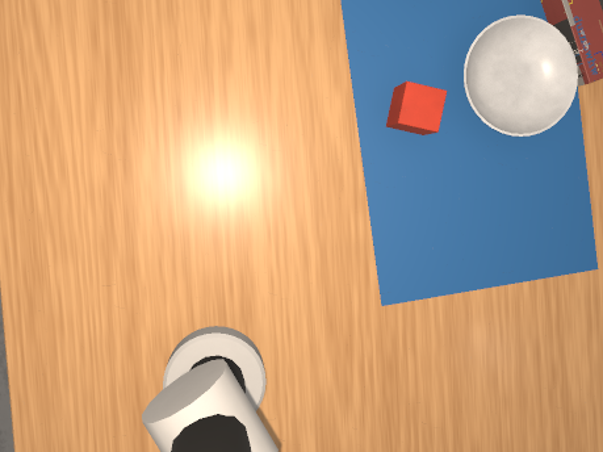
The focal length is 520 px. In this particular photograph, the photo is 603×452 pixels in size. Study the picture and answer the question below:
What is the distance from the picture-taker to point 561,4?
23.81 inches

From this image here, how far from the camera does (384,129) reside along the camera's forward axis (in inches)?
24.64

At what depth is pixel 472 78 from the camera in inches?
24.54

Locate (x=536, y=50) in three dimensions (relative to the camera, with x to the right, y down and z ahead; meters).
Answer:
(0.285, -0.213, 0.631)

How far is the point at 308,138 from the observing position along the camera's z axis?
615 mm

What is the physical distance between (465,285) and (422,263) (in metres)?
0.063

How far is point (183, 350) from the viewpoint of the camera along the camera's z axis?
1.919ft

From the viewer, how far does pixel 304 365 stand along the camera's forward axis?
0.642m

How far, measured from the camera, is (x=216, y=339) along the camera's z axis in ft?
1.931

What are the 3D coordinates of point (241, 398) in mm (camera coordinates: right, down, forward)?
(-54, 153, 475)

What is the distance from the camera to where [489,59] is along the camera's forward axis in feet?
2.068

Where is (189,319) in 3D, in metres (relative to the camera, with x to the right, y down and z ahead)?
(-0.131, 0.110, 0.618)

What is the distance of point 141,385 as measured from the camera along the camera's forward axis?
0.618 m

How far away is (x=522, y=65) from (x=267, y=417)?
0.527m
